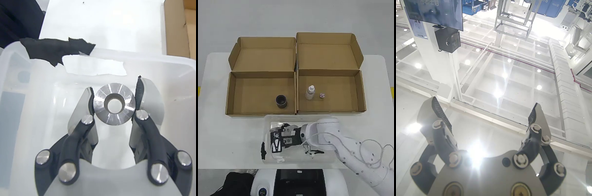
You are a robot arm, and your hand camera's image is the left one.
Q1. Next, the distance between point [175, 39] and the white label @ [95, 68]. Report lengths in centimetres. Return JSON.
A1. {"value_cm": 14.0}

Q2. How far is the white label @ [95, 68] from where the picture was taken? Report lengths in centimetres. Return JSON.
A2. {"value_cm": 14.9}

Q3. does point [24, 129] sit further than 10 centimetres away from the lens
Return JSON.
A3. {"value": true}

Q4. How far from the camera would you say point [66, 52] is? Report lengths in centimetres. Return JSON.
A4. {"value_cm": 12.2}

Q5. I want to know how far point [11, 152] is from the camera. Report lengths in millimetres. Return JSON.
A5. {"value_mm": 191}

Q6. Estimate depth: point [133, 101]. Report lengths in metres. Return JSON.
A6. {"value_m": 0.105}

